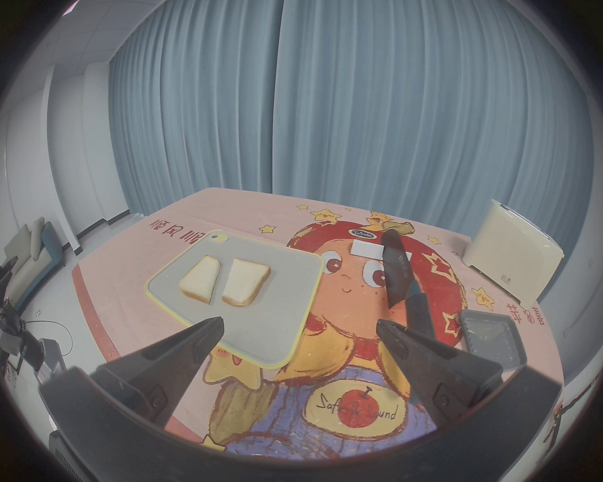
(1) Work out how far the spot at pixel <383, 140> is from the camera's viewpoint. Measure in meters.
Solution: ~0.737 m.
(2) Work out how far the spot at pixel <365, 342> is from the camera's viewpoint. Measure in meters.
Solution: ~0.166 m.
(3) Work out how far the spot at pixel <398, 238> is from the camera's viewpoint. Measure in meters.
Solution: ~0.238 m.
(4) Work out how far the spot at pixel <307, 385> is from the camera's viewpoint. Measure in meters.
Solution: ~0.128 m.
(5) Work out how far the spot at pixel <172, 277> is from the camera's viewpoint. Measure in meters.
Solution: ~0.221 m.
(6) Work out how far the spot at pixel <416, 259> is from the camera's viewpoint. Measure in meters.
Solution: ~0.299 m.
